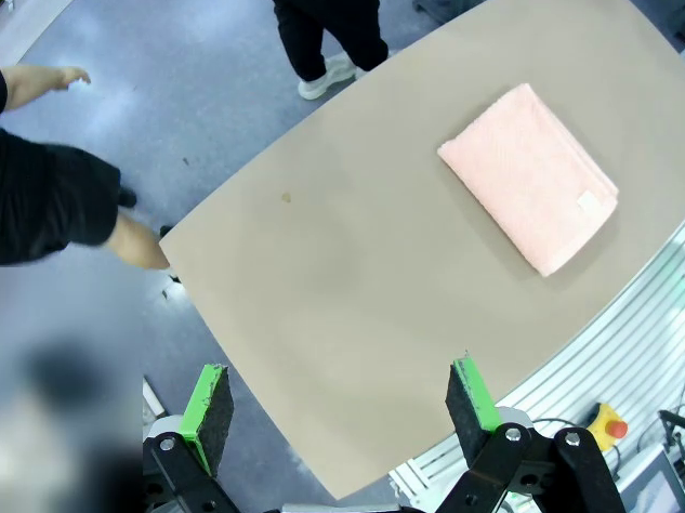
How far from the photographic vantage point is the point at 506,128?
577 mm

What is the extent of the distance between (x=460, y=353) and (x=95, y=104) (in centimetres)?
228.3

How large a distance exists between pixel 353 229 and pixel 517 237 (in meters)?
0.272

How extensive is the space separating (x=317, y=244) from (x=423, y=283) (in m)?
0.190

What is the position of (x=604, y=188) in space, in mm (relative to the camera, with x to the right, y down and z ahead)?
(431, -113, 540)

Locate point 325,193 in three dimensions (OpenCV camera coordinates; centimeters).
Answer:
(-3.0, -11.0, 67.3)

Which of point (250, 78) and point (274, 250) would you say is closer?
point (274, 250)

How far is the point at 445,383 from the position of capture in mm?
615

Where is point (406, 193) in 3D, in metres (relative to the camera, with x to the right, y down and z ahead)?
(0.108, -0.107, 0.652)

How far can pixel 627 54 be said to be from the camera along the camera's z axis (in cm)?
60.5

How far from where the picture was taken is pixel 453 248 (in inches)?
24.92

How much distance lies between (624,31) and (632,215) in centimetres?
44.1

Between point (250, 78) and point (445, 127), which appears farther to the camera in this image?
point (250, 78)

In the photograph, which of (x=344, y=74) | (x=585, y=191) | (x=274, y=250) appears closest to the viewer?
(x=585, y=191)

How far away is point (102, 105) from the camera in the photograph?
5.993 feet

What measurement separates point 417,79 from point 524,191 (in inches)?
11.23

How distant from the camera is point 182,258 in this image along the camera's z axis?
2.313 ft

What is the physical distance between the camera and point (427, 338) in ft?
2.058

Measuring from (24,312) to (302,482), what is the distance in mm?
1910

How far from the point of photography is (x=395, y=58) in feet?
2.219

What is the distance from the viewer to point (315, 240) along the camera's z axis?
669 millimetres

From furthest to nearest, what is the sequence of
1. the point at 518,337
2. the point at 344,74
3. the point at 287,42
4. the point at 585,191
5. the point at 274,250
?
the point at 344,74, the point at 287,42, the point at 274,250, the point at 518,337, the point at 585,191

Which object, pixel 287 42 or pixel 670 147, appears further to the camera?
pixel 287 42
